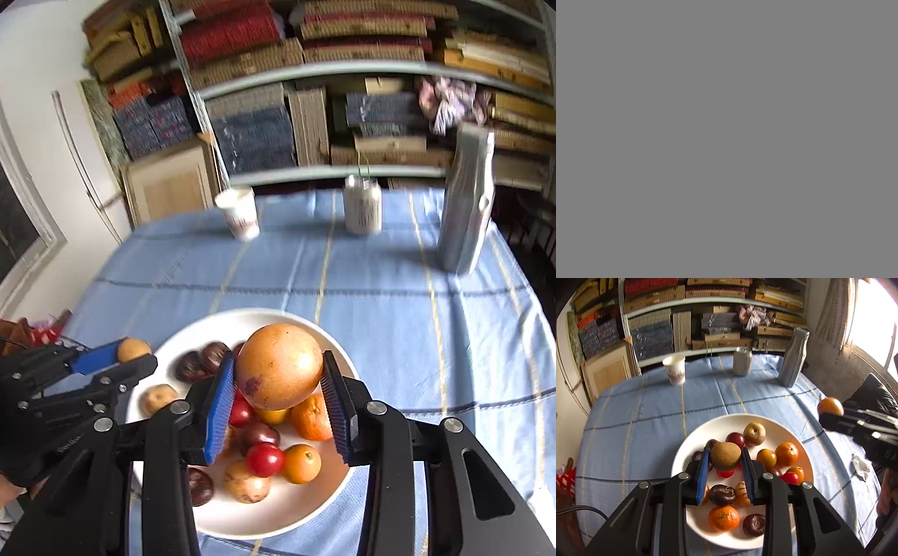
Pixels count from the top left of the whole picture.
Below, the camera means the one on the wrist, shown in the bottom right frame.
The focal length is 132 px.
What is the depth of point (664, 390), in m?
0.383
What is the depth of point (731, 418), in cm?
27.5
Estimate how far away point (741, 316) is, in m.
0.933
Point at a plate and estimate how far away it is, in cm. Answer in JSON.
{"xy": [688, 449], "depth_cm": 22.6}
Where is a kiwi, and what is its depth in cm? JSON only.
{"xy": [725, 456], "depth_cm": 10.6}
